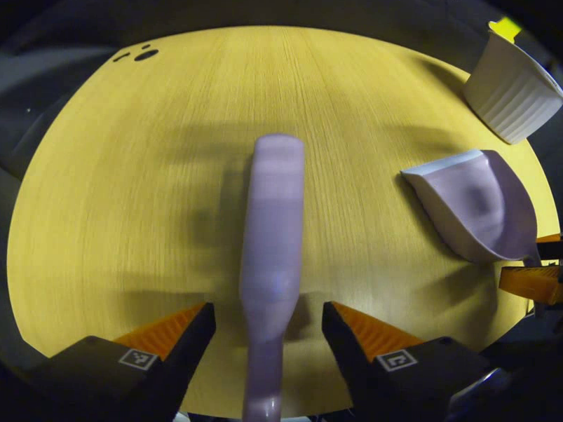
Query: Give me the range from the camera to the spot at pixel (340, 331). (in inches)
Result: Close to 4.2 in.
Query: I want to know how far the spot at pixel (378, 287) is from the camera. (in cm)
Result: Depth: 15.9 cm.
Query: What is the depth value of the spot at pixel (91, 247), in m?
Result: I'd estimate 0.152 m.
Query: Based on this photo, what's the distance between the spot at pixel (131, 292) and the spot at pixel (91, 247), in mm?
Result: About 67 mm apart.
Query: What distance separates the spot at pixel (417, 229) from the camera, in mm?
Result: I'd estimate 178 mm.
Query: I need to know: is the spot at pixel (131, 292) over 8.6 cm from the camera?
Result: Yes.
